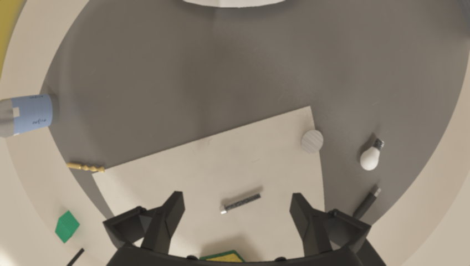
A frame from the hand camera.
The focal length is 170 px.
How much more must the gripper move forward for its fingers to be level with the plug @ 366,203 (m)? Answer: 0.032 metres
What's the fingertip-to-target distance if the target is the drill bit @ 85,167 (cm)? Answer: 20.7 centimetres
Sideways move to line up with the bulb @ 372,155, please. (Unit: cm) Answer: 14.1 centimetres to the right
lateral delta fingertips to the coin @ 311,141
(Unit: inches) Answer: 2.7 inches to the right
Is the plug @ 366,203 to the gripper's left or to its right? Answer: Right
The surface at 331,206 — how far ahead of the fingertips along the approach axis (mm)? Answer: 42 millimetres
